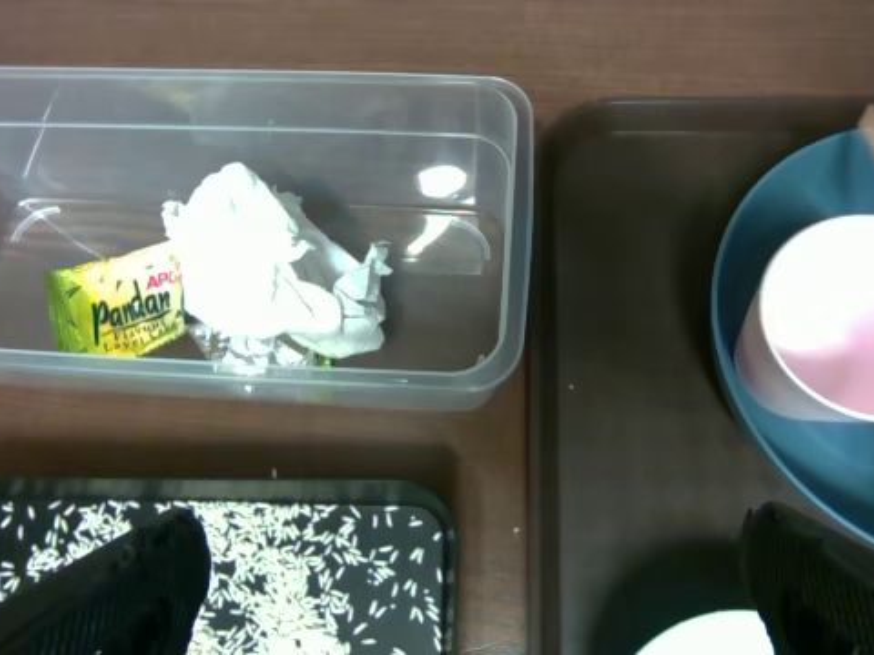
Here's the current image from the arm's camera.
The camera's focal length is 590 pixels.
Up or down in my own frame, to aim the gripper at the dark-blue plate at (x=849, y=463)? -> down
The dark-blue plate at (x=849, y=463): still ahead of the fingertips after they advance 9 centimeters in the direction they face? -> yes
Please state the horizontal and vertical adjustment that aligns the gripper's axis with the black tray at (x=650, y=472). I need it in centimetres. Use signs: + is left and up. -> -8.6, -11.3
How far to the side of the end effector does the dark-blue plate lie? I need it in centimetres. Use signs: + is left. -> -17.7
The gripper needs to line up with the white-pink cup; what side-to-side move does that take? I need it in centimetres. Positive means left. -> -17.9
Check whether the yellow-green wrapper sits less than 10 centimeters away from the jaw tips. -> no
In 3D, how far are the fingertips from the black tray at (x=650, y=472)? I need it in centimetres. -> 20.8
